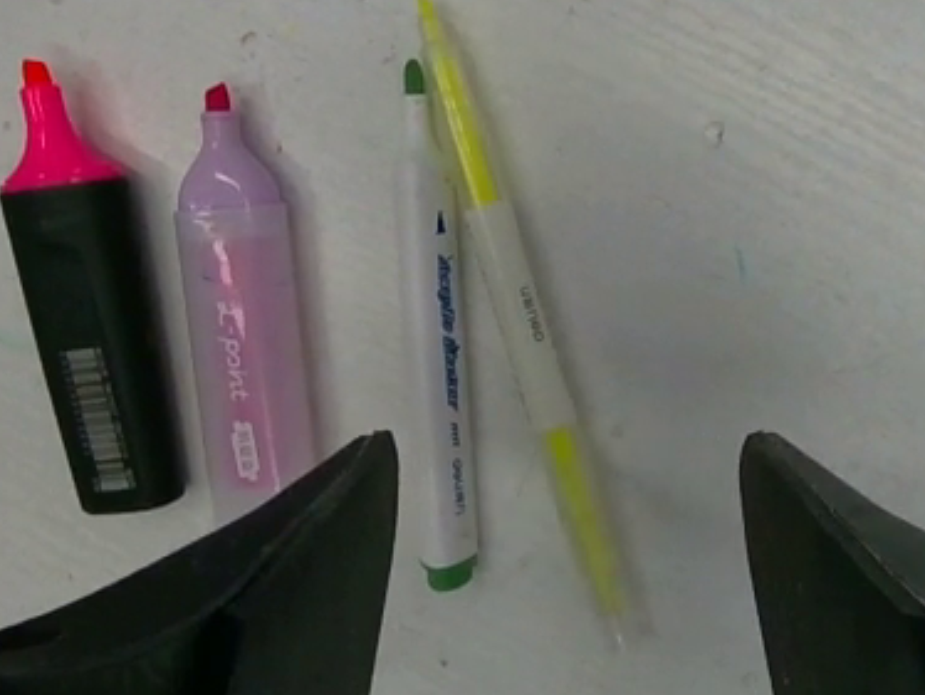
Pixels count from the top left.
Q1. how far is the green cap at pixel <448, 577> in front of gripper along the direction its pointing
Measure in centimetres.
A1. 0.5 cm

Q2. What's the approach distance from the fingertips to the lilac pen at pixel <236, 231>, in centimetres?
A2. 5.5 cm

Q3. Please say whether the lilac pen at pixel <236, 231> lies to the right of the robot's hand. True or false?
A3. false

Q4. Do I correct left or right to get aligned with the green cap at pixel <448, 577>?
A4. left

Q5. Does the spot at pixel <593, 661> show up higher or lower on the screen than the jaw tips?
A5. lower

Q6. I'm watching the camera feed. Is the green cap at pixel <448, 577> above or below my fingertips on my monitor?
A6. below

